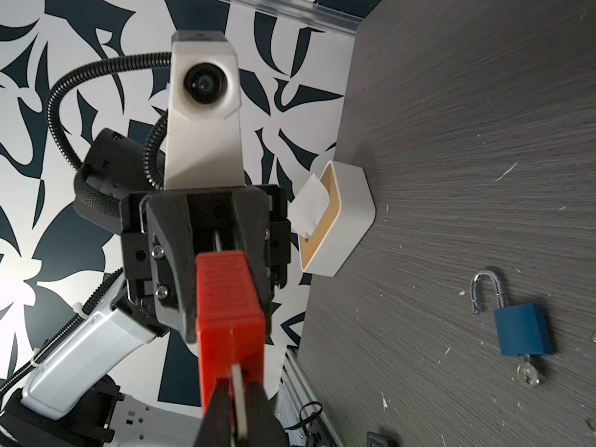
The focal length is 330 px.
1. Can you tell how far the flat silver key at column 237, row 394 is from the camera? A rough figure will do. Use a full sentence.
The scene depth at the flat silver key at column 237, row 394 is 9 cm.
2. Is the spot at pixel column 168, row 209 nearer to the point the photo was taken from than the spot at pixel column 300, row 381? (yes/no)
yes
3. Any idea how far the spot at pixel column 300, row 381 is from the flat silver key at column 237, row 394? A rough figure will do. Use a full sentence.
The straight-line distance between the spot at pixel column 300, row 381 and the flat silver key at column 237, row 394 is 68 cm.
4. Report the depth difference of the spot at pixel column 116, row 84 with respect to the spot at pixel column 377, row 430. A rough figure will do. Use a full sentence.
The depth of the spot at pixel column 116, row 84 exceeds that of the spot at pixel column 377, row 430 by 21 cm.
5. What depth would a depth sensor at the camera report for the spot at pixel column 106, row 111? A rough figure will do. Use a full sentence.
The photo places the spot at pixel column 106, row 111 at a depth of 66 cm.
